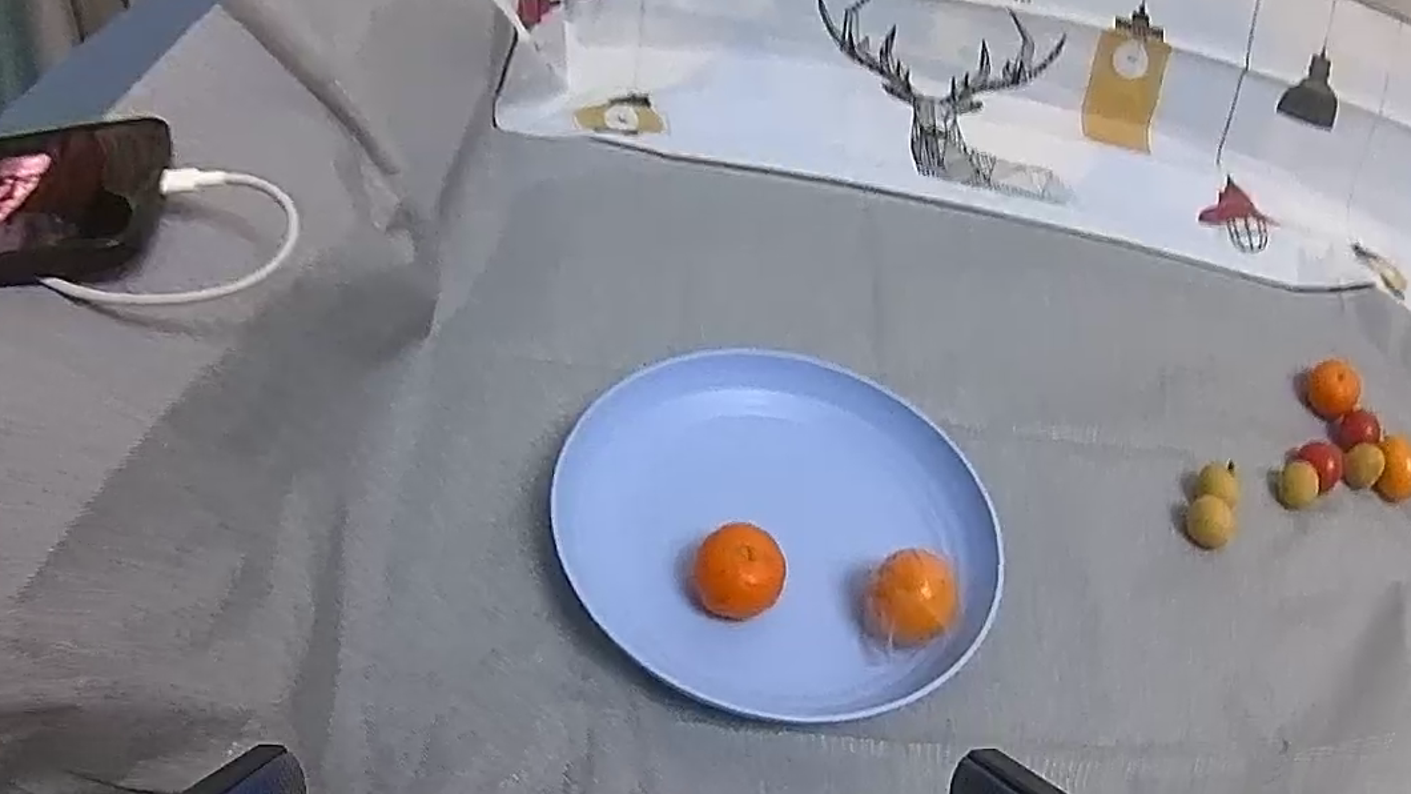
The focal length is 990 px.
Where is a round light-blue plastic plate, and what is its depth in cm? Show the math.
Location: (799, 448)
Edges: (570, 434), (981, 640)
Span in pixels = sqrt((981 - 570)**2 + (640 - 434)**2) = 460 px
Actual span ~ 19.5 cm
Distance from the camera = focal length * actual span / span in pixels = 990 * 19.5 / 460 = 42.0 cm
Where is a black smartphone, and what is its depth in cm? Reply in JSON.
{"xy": [67, 201], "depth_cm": 28.5}
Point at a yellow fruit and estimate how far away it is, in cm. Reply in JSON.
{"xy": [1206, 520], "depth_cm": 44.8}
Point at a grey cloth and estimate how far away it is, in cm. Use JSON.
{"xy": [75, 549], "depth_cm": 24.9}
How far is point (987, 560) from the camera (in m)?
0.41
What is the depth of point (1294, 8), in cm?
56.8
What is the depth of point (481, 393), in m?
0.48
